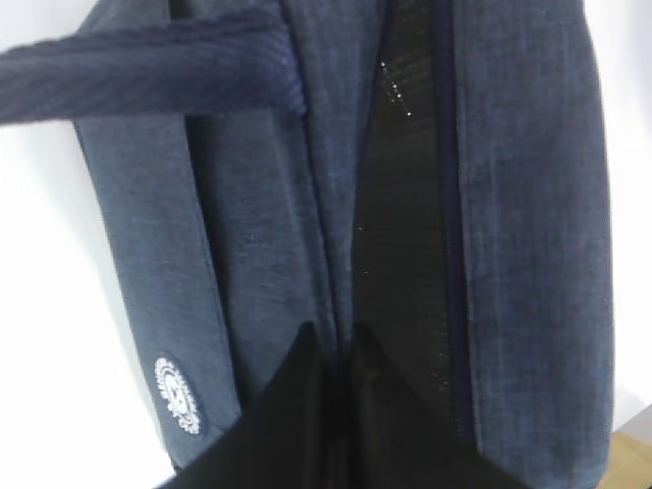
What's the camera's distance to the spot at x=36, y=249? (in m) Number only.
0.246
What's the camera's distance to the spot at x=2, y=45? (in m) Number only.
0.237
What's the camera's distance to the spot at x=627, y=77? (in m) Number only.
0.460
